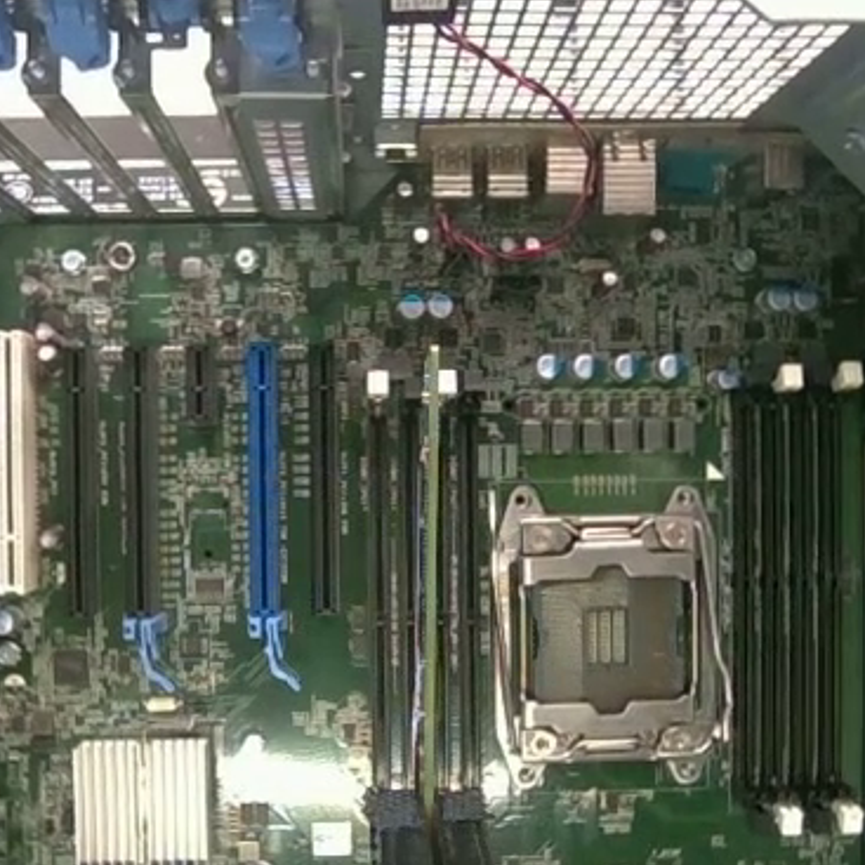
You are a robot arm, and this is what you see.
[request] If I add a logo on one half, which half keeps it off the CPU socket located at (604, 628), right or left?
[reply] left
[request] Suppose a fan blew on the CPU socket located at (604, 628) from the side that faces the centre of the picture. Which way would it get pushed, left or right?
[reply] right
